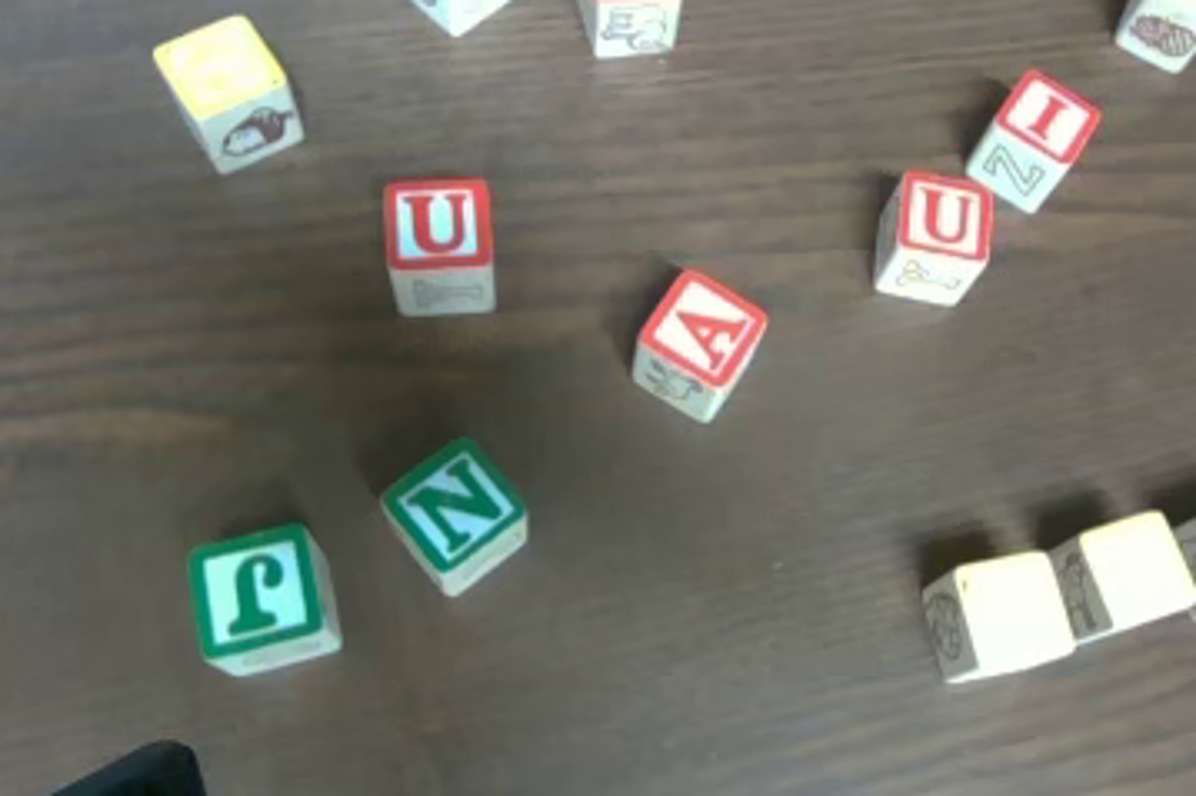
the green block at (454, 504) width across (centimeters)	3.1
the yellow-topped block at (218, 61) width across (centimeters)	2.9
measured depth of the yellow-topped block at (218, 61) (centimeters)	32.4
